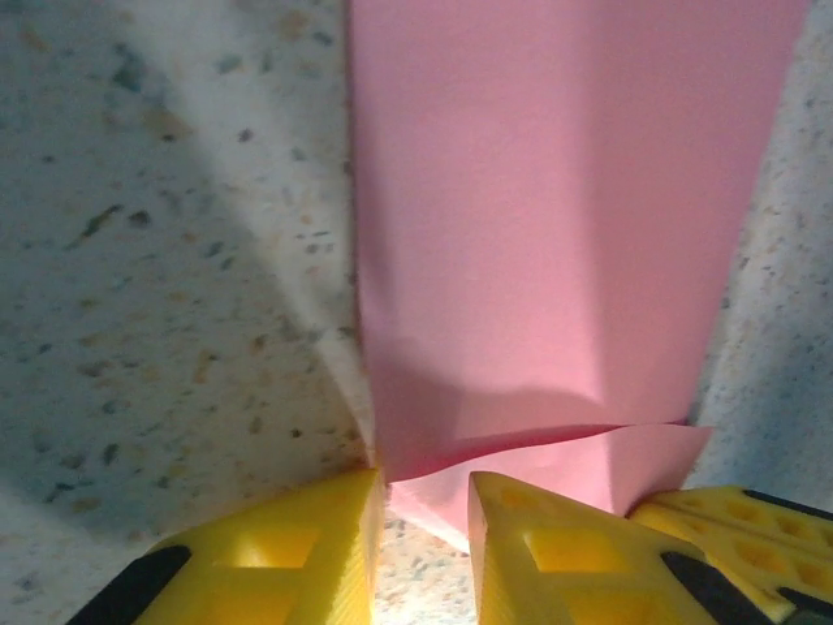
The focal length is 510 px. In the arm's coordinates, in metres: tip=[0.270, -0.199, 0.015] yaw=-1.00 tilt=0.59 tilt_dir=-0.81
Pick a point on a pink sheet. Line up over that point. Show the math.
Pink sheet: pixel (560, 152)
Going straight down, the gripper lands at: (408, 482)
Error right in the image ≈ 0.031 m
Error up in the image ≈ 0.060 m
Image right, in the arm's axes = (cos(yaw), sin(yaw)) = (cos(-1.00), sin(-1.00)) = (0.540, -0.841)
Image up, in the arm's axes = (-sin(yaw), cos(yaw)) = (0.841, 0.540)
Move = error right * image right + error up * image up = 0.031 * (0.540, -0.841) + 0.060 * (0.841, 0.540) = (0.067, 0.006) m
New position = tip + move = (0.270, -0.199) + (0.067, 0.006) = (0.337, -0.193) m
Length of the move = sqrt(0.067^2 + 0.006^2) = 0.067 m
Already lined up (within 0.02 m)? 0.067 >= 0.02, so no
